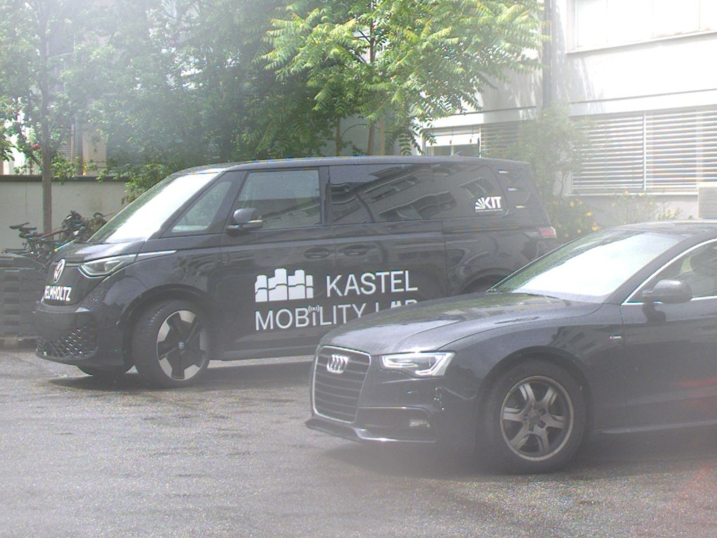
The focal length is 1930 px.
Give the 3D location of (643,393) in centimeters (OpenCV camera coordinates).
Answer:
(161, 70, 1089)

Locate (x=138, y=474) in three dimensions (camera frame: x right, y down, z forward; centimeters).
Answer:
(-122, 113, 1072)

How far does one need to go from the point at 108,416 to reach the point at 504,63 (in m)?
14.7

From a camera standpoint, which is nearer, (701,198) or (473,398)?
(473,398)

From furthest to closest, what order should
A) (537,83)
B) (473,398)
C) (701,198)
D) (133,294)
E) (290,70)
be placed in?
(537,83)
(290,70)
(701,198)
(133,294)
(473,398)

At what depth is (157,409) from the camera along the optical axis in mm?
14162

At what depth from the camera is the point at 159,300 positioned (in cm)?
1583

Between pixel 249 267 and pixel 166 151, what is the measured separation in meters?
15.0

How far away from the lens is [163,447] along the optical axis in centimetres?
1199

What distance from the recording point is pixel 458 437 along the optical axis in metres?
10.6

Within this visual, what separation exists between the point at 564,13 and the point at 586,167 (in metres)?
3.94

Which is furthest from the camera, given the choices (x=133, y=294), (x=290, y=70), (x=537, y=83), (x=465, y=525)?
(x=537, y=83)

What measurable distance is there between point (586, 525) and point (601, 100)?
20.5 metres

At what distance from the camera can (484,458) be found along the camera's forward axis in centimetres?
1087

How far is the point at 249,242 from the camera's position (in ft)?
52.9

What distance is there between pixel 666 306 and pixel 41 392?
20.7 feet

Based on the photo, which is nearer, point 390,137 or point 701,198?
point 701,198

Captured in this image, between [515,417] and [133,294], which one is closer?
[515,417]

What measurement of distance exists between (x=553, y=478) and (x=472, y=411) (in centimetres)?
61

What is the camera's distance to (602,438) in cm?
1092

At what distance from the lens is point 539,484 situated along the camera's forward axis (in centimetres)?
1052

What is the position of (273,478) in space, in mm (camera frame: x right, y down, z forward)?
(-474, 1151, 10692)

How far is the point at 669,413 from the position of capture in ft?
35.8
